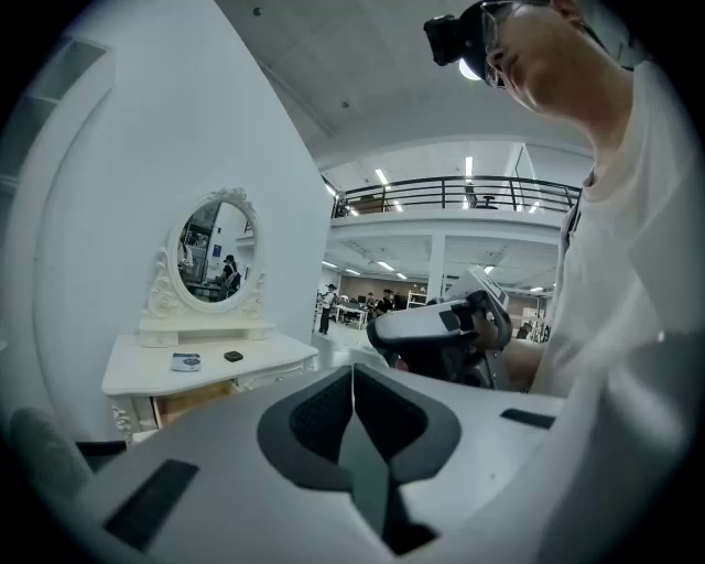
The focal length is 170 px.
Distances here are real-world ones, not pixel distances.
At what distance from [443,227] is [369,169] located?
274.2cm

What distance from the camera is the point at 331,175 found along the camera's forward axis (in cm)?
422.8

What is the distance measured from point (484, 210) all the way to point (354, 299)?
176.11 inches

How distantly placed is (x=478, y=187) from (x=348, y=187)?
3.365 m

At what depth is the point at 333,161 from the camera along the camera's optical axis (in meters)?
3.587

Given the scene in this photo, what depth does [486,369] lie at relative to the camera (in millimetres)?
133

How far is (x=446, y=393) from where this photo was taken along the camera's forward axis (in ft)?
0.212

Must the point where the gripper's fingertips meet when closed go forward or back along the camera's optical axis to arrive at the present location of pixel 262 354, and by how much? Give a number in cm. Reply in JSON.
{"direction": "forward", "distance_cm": 61.6}

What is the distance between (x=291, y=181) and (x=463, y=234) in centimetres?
264.8

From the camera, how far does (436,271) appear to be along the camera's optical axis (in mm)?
2585

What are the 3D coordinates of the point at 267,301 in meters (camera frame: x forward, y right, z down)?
(1.069, -0.572, 0.121)

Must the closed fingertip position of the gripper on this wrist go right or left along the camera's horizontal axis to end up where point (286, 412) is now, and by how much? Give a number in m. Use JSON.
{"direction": "left", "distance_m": 0.034}

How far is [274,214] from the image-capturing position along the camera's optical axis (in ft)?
3.398

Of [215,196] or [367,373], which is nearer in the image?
[367,373]

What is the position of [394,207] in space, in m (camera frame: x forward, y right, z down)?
(3.461, 0.990, -1.703)

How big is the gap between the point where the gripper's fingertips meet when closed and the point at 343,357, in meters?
3.136

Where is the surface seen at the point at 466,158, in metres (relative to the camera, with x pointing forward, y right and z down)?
(2.866, 2.707, -2.943)

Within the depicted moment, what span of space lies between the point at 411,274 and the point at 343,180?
363.0 cm

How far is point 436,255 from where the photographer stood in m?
2.591

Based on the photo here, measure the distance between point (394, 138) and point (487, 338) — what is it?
4.208 metres

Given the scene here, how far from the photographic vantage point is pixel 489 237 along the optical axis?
2.249 m

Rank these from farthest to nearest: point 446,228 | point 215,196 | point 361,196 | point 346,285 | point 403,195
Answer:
point 346,285 > point 361,196 > point 403,195 > point 446,228 > point 215,196

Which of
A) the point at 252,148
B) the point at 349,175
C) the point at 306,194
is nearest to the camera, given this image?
the point at 252,148

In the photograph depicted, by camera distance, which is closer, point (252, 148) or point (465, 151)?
point (252, 148)

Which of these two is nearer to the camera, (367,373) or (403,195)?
(367,373)

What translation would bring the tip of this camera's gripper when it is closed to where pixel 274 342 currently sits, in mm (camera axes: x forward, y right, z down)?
(818, -466, 301)

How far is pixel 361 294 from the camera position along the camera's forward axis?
19.030 feet
